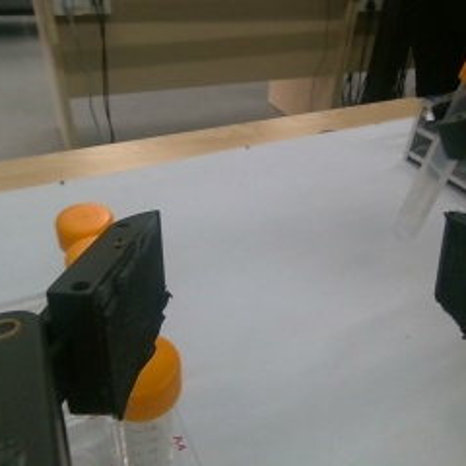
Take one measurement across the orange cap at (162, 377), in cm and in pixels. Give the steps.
Real size ≈ 1.9 cm
Opposite edges: (144, 420), (174, 349)
Apparent size = √((174 − 144)² + (420 − 349)²) = 77 px
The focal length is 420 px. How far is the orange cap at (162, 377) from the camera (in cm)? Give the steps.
Depth = focal length × real size / apparent size = 420 × 1.9 / 77 = 10.4 cm
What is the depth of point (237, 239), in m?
0.349
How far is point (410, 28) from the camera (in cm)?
145.1
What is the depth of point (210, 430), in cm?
22.0
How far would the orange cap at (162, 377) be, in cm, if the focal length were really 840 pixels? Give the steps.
Depth = focal length × real size / apparent size = 840 × 1.9 / 77 = 20.7 cm
